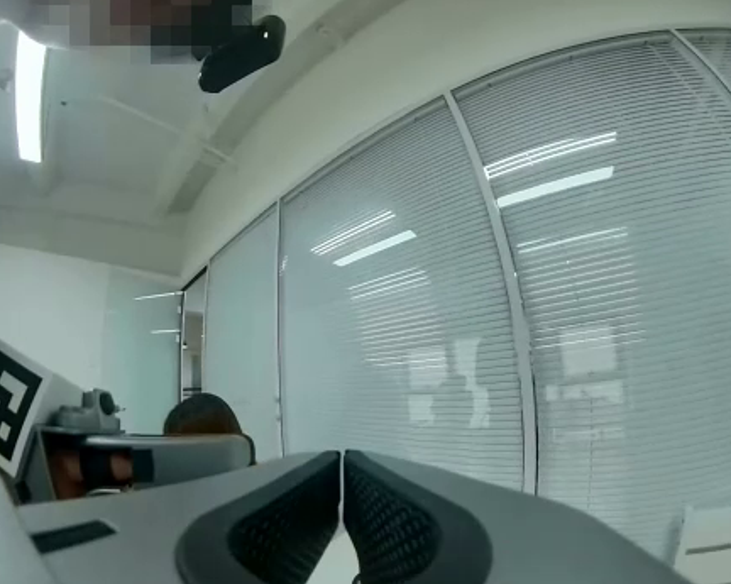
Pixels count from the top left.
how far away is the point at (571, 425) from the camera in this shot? Around 0.522 m.
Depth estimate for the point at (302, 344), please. About 1.184 m.
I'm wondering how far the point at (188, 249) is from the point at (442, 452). Just about 3.268 m.
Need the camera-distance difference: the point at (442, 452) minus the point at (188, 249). Estimated -1.999 m.
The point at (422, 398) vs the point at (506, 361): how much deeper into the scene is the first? Around 0.116 m, I think.
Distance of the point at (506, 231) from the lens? Estimated at 0.765 m.
